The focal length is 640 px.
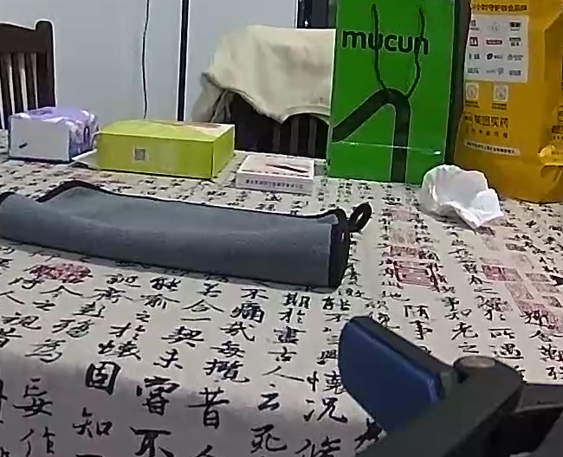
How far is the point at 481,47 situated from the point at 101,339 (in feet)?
2.424

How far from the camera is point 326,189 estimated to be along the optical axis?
0.862 metres

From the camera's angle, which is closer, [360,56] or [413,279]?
[413,279]

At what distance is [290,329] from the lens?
0.420 meters

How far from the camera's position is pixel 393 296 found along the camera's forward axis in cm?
49.2

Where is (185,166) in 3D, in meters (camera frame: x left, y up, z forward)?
(0.128, 0.083, 0.856)

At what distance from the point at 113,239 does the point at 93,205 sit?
113 millimetres

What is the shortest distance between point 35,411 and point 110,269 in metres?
0.169

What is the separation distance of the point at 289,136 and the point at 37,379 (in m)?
1.546

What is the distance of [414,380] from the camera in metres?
0.108

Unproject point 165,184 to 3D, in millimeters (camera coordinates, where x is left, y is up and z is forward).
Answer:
(148, 55, 807)

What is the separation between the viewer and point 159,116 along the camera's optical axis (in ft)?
7.388

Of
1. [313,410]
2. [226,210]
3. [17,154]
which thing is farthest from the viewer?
[17,154]

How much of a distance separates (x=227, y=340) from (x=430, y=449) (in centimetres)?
32.5

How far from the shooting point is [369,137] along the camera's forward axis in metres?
0.945

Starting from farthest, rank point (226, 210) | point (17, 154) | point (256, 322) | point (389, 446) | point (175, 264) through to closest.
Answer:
point (17, 154) → point (226, 210) → point (175, 264) → point (256, 322) → point (389, 446)

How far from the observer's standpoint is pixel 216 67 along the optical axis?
1.765 meters

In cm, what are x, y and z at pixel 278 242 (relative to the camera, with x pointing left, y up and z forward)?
(0.2, -1.1, 49.2)

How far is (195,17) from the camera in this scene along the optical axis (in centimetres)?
230.2

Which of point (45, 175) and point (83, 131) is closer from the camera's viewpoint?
point (45, 175)

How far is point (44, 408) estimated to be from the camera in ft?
1.110

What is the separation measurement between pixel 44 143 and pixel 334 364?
659 millimetres

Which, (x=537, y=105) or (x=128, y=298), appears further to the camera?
(x=537, y=105)
